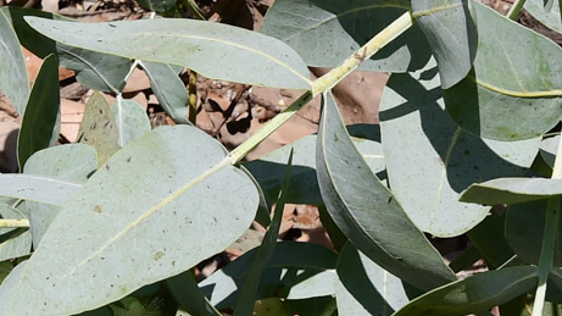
length estimate for the lance-shaped leaf located at column 187, row 48: 10.2 cm.
depth of the lance-shaped leaf located at column 187, row 48: 46.9 cm.
